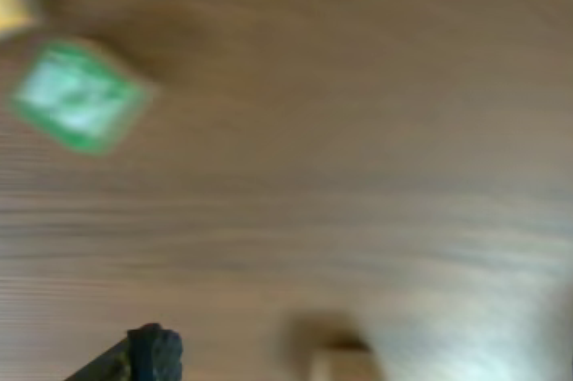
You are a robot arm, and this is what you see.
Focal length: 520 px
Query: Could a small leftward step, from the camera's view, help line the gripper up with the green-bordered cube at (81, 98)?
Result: yes
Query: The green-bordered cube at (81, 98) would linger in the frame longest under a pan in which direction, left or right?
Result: left
